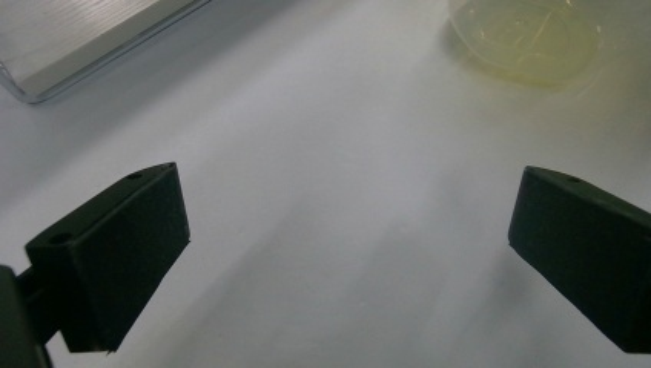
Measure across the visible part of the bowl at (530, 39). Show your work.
Actual size ≈ 6.3 cm
Edges: (464, 42), (598, 42)
Apparent size = 598 − 464 = 134 px
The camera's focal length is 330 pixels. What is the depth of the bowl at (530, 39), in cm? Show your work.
Distance from the camera = focal length × actual size / apparent size = 330 × 6.3 / 134 = 15.5 cm
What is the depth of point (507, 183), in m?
0.130
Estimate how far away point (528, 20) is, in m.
0.171
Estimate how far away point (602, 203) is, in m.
0.064
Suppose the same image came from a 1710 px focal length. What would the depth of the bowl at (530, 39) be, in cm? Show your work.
Distance from the camera = focal length × actual size / apparent size = 1710 × 6.3 / 134 = 80.4 cm
